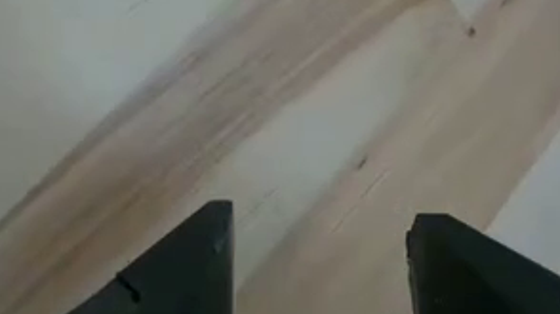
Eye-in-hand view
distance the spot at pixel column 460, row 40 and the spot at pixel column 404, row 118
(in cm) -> About 2.5 cm apart.
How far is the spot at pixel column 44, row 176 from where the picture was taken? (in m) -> I'd say 0.108 m.
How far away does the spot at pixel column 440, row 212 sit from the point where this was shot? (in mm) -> Its depth is about 151 mm.
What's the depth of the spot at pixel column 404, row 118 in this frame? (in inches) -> Approximately 5.6 in.
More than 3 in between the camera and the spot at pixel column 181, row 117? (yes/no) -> Yes
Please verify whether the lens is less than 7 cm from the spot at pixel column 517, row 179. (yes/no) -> No
